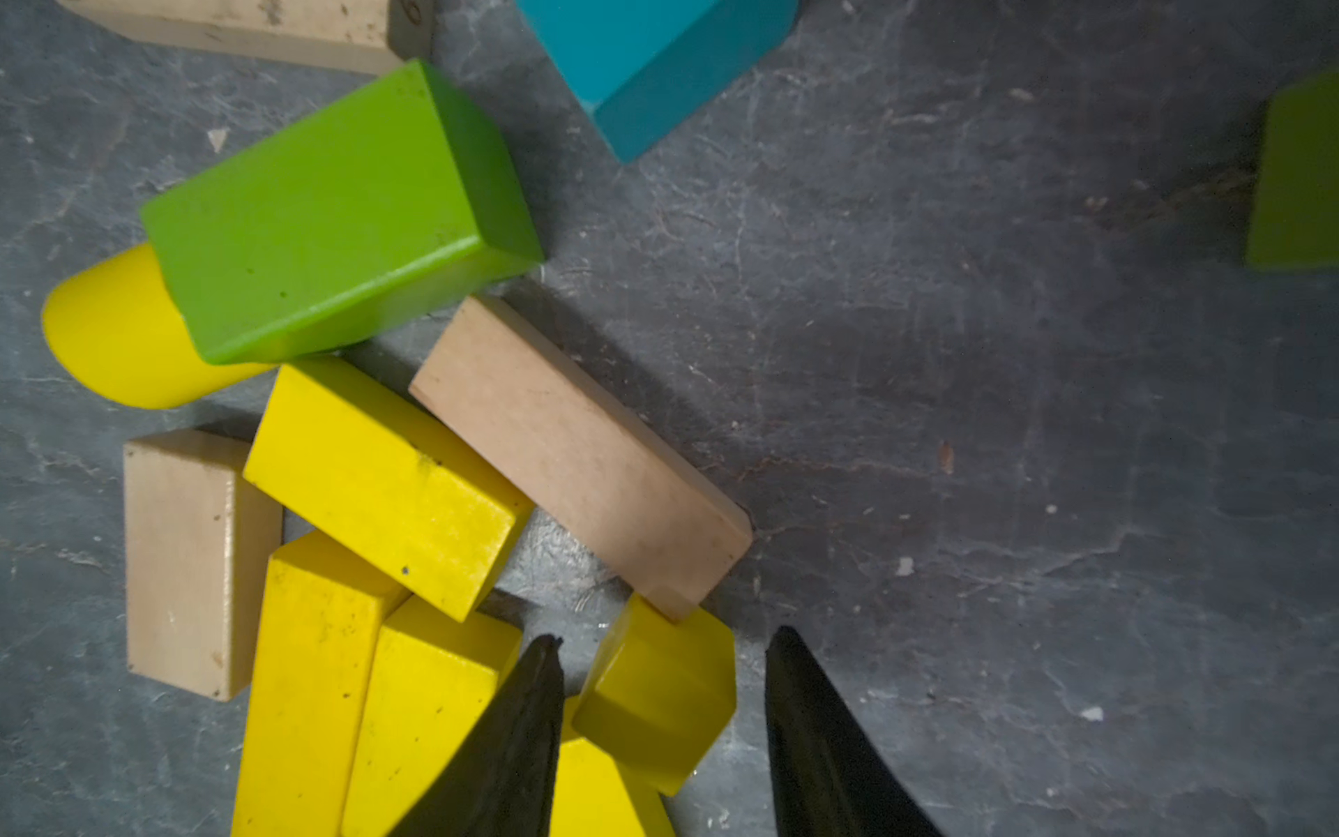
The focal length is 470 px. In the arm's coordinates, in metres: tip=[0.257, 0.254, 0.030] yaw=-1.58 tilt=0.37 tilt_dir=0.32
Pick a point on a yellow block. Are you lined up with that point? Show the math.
Yellow block: at (356, 457)
Going straight down, the gripper lands at: (661, 672)
Error right in the picture: about -0.068 m
Error up in the picture: about 0.038 m
Picture right, in the arm's axes = (cos(yaw), sin(yaw)) = (cos(-1.58), sin(-1.58)) = (-0.009, -1.000)
Picture up, in the arm's axes = (-sin(yaw), cos(yaw)) = (1.000, -0.009)
Move = error right * picture right + error up * picture up = -0.068 * (-0.009, -1.000) + 0.038 * (1.000, -0.009) = (0.039, 0.068) m
Target = tip + move = (0.257, 0.254) + (0.039, 0.068) = (0.296, 0.322) m
Distance to move = sqrt(0.039^2 + 0.068^2) = 0.078 m
Lined up (within 0.02 m)? 0.078 >= 0.02, so no
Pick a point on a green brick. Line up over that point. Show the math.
Green brick: at (365, 219)
Going straight down, the gripper lands at: (661, 672)
Error right in the picture: about -0.051 m
Error up in the picture: about 0.082 m
Picture right, in the arm's axes = (cos(yaw), sin(yaw)) = (cos(-1.58), sin(-1.58)) = (-0.009, -1.000)
Picture up, in the arm's axes = (-sin(yaw), cos(yaw)) = (1.000, -0.009)
Move = error right * picture right + error up * picture up = -0.051 * (-0.009, -1.000) + 0.082 * (1.000, -0.009) = (0.082, 0.050) m
Target = tip + move = (0.257, 0.254) + (0.082, 0.050) = (0.339, 0.304) m
Distance to move = sqrt(0.082^2 + 0.050^2) = 0.096 m
Lined up before the move (within 0.02 m)? 0.096 >= 0.02, so no
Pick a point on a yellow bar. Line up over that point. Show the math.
Yellow bar: at (114, 326)
Going straight down, the gripper lands at: (661, 672)
Error right in the picture: about -0.109 m
Error up in the picture: about 0.064 m
Picture right, in the arm's axes = (cos(yaw), sin(yaw)) = (cos(-1.58), sin(-1.58)) = (-0.009, -1.000)
Picture up, in the arm's axes = (-sin(yaw), cos(yaw)) = (1.000, -0.009)
Move = error right * picture right + error up * picture up = -0.109 * (-0.009, -1.000) + 0.064 * (1.000, -0.009) = (0.065, 0.108) m
Target = tip + move = (0.257, 0.254) + (0.065, 0.108) = (0.322, 0.362) m
Distance to move = sqrt(0.065^2 + 0.108^2) = 0.126 m
Lined up before the move (within 0.02 m)? 0.126 >= 0.02, so no
